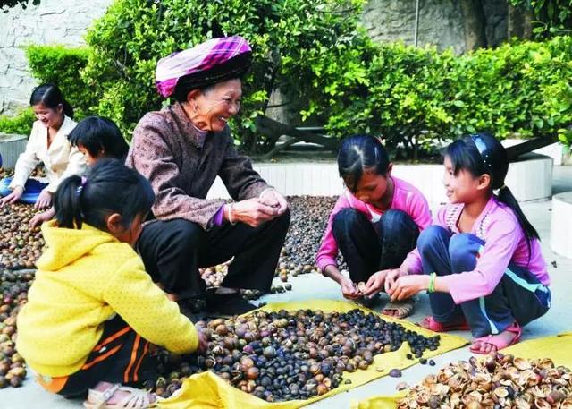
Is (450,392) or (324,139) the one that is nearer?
(450,392)

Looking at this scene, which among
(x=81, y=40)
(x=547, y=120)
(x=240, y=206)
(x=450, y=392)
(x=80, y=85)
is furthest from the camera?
(x=81, y=40)

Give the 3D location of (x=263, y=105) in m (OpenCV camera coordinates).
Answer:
(-0.25, -1.09, 8.34)

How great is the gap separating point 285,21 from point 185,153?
404 centimetres

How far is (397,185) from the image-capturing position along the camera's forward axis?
4.22m

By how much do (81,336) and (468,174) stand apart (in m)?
1.93

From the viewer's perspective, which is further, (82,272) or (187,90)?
(187,90)

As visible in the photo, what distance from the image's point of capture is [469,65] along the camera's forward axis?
8148mm

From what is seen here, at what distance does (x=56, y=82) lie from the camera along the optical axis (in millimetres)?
10453

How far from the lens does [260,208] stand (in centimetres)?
378

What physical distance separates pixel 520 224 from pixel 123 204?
1.93 m

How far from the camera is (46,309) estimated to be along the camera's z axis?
2932 mm

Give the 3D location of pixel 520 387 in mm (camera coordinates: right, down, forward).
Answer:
(874, 679, 2822)

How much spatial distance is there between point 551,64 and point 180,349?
468 centimetres

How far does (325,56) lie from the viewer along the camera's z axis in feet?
26.0

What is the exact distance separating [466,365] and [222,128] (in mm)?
1893

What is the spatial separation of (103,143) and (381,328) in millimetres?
2156

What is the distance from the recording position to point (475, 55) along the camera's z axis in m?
8.59

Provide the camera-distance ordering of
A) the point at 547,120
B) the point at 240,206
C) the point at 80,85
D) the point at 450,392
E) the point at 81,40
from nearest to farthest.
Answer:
1. the point at 450,392
2. the point at 240,206
3. the point at 547,120
4. the point at 80,85
5. the point at 81,40

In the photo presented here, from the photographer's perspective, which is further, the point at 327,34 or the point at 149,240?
the point at 327,34

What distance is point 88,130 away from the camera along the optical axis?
481 cm

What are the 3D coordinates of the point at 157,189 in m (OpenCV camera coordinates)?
(-0.65, -0.08, 3.85)

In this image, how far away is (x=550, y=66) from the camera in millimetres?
6844
